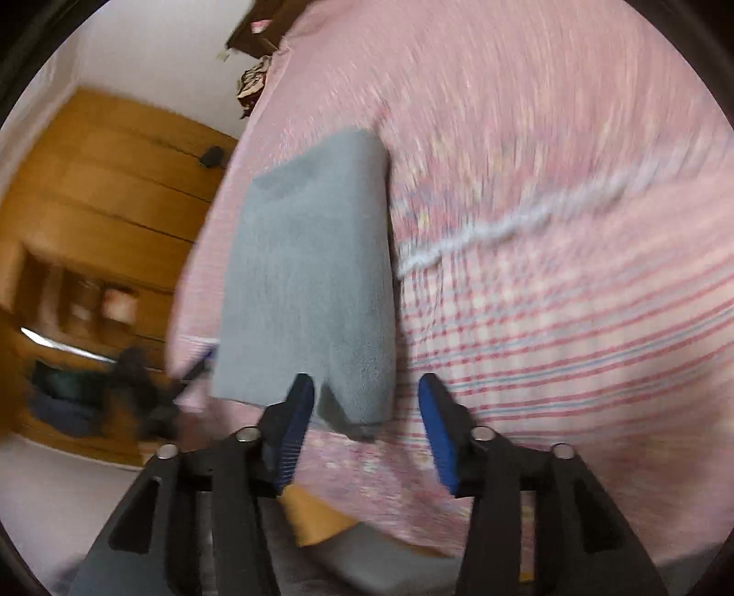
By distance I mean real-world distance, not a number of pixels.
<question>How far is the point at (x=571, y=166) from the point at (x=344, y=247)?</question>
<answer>14.1 centimeters or so.</answer>
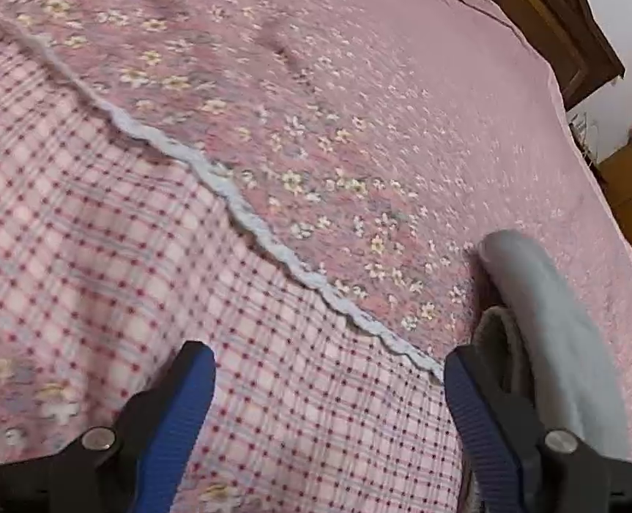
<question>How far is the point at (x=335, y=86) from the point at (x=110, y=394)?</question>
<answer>26.1 centimeters or so.</answer>
